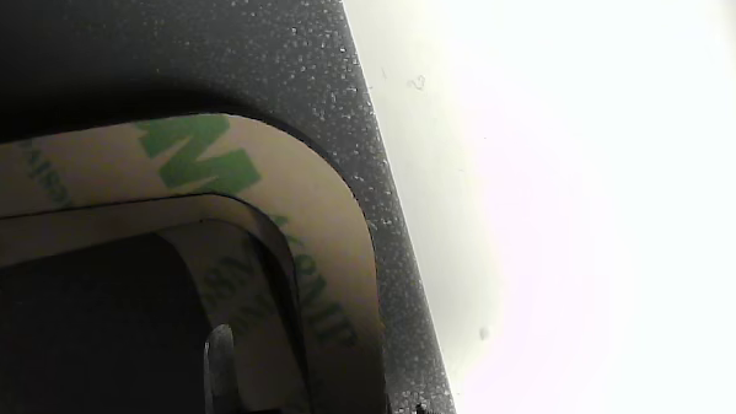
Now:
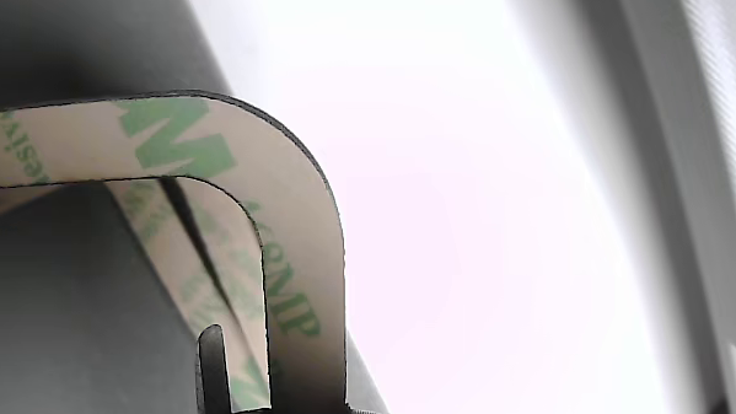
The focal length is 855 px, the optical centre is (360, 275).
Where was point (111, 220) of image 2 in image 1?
[176, 300]
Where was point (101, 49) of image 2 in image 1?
[202, 42]
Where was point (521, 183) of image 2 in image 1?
[722, 322]
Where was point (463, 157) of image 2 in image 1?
[669, 283]
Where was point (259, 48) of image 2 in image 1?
[443, 87]
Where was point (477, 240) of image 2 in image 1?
[656, 386]
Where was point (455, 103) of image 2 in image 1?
[676, 211]
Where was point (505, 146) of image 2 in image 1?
[718, 275]
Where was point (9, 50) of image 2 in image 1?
[56, 18]
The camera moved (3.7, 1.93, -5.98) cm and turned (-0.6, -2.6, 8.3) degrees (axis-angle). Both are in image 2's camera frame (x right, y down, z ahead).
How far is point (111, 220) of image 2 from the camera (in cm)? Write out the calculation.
Same point in image 1: (176, 300)
Lens distortion: too large to triangulate
Depth ~ 19.5 cm
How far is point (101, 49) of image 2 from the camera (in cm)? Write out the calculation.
Same point in image 1: (202, 42)
Lens distortion: too large to triangulate
Depth ~ 18.1 cm
